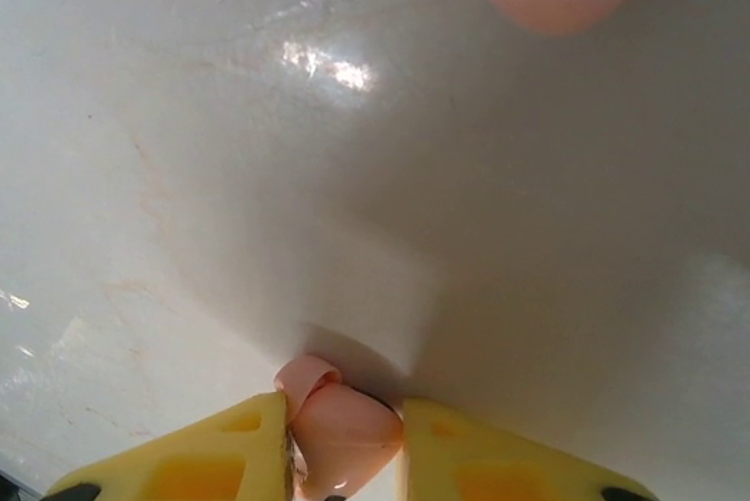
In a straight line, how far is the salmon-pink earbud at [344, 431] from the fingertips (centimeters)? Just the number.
1.3
